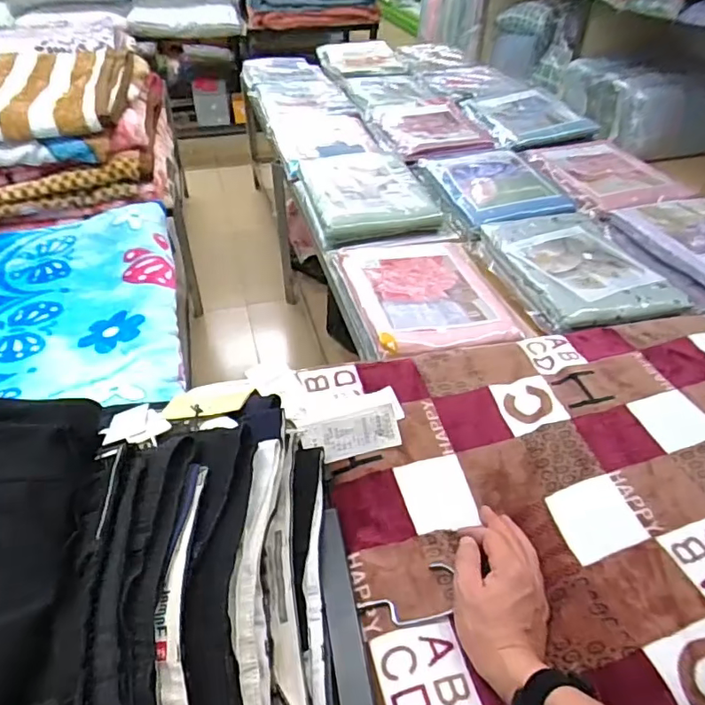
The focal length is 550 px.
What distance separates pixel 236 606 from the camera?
43.4 centimetres

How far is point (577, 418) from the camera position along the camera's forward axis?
684mm

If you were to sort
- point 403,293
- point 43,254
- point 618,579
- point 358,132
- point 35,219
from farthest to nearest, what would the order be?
point 358,132, point 35,219, point 43,254, point 403,293, point 618,579

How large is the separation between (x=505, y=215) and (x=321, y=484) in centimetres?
98.9

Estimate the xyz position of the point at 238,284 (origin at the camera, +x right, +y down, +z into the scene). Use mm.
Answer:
(-445, -267, 2163)

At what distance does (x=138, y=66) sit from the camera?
5.559 ft

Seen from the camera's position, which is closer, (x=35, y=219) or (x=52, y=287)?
(x=52, y=287)

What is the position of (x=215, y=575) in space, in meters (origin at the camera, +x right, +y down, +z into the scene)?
(-0.108, 0.176, 0.433)

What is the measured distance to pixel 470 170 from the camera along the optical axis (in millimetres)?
1556

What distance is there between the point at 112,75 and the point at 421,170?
0.900 metres

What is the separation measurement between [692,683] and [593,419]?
28.5 centimetres

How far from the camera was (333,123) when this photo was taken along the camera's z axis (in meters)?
1.912

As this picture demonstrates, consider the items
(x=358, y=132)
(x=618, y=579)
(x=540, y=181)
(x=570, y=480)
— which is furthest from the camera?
(x=358, y=132)

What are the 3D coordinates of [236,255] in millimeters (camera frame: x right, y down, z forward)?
(-505, -420, 2403)

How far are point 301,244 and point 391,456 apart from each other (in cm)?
148.0

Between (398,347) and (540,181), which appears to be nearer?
(398,347)

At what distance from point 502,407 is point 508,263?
0.573 metres

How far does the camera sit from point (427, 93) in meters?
2.200

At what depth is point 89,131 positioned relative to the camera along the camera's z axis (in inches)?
47.72

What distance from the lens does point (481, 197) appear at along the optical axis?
1459 mm

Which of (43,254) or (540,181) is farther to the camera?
(540,181)

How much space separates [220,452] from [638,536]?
43.8 centimetres

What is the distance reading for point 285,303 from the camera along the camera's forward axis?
6.579 ft
